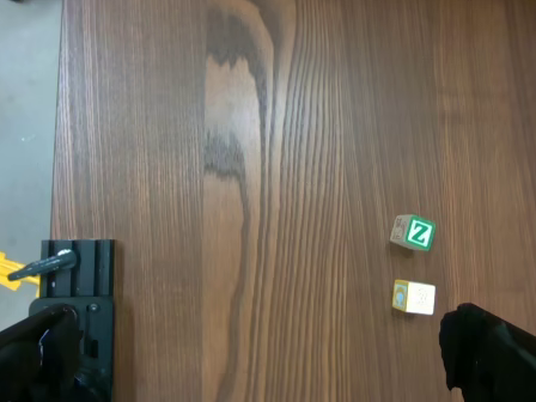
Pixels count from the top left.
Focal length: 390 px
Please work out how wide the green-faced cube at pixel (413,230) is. 3.9 centimetres
